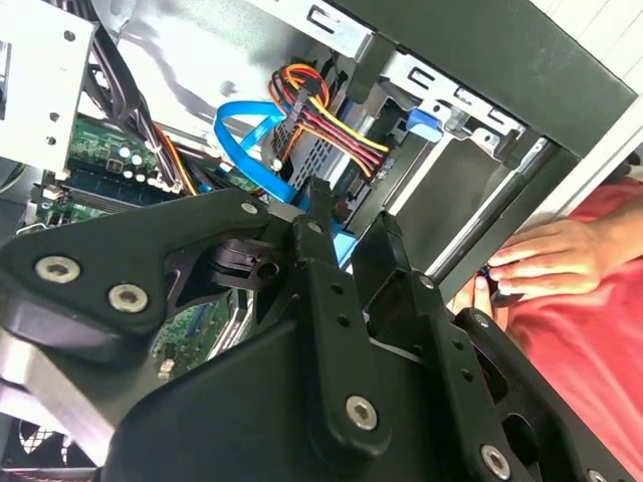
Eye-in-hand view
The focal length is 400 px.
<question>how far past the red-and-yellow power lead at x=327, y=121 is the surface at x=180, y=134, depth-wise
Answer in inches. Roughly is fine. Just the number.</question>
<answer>6</answer>
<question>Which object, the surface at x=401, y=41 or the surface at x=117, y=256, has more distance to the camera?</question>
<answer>surface at x=401, y=41</answer>
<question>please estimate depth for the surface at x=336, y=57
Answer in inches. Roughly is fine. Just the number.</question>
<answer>10</answer>
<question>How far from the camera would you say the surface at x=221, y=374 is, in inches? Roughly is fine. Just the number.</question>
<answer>3</answer>
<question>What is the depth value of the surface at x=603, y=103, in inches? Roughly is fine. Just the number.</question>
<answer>7</answer>
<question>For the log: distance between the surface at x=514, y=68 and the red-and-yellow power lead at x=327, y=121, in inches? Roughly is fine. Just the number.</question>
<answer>3</answer>
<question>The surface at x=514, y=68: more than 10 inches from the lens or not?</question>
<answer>nope</answer>
